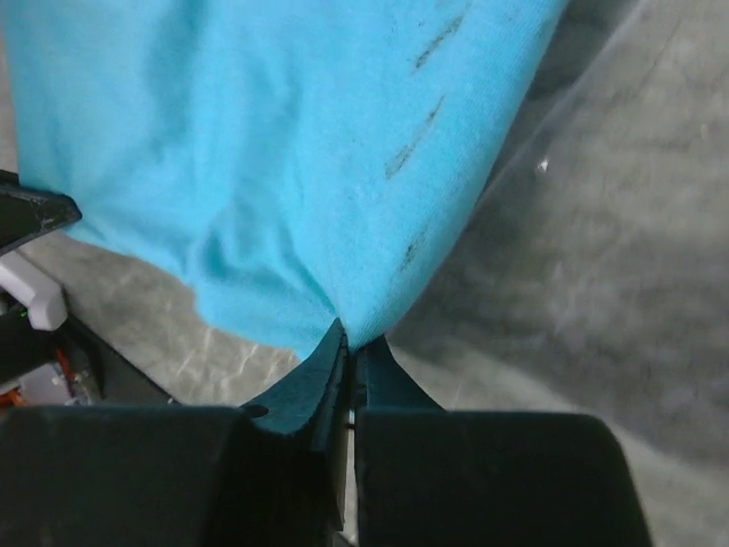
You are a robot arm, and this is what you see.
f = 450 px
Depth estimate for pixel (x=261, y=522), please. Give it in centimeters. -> 4.2
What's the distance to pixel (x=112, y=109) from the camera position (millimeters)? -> 189
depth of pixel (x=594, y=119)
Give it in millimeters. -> 103
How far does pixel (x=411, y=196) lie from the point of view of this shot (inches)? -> 4.6
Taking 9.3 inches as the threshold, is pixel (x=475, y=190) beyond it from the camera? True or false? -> false
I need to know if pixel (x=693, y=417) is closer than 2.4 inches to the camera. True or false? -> false
